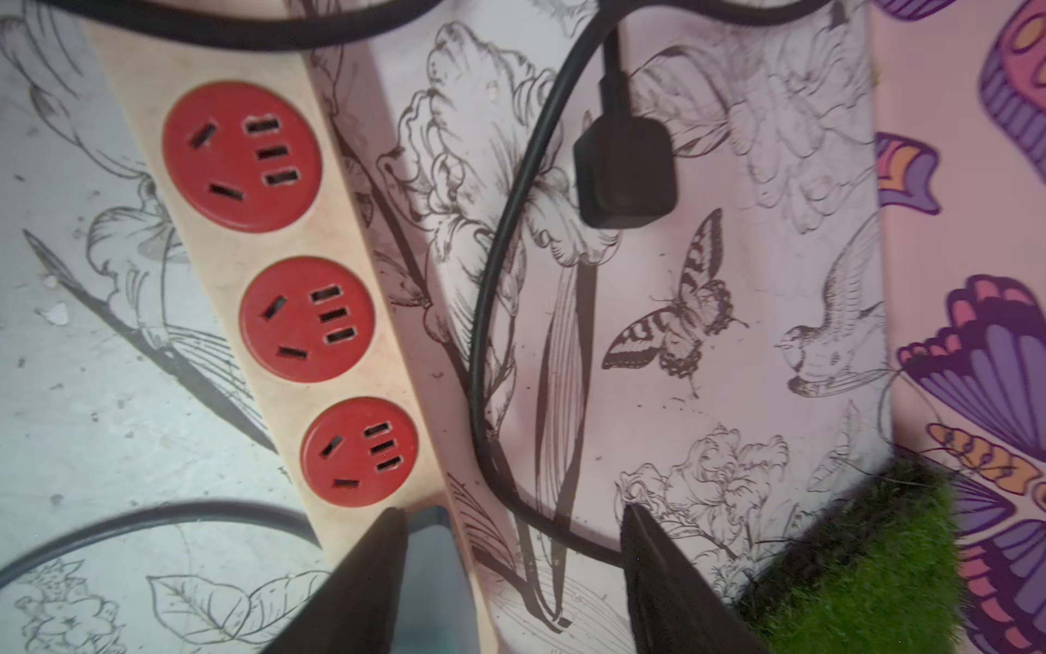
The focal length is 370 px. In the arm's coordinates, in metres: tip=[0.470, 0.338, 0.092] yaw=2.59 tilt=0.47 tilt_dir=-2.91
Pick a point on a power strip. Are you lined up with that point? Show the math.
Power strip: at (226, 119)
Going straight down, the gripper lands at: (460, 418)
Error right in the image ≈ -0.067 m
Error up in the image ≈ 0.098 m
Image right, in the arm's axes = (cos(yaw), sin(yaw)) = (cos(2.59), sin(2.59)) = (-0.852, 0.524)
Image up, in the arm's axes = (-sin(yaw), cos(yaw)) = (-0.524, -0.852)
Move = error right * image right + error up * image up = -0.067 * (-0.852, 0.524) + 0.098 * (-0.524, -0.852) = (0.006, -0.119) m
New position = tip + move = (0.470, 0.338) + (0.006, -0.119) = (0.476, 0.219) m
Distance to move = sqrt(0.006^2 + (-0.119)^2) = 0.119 m
Lined up (within 0.02 m)? 0.119 >= 0.02, so no
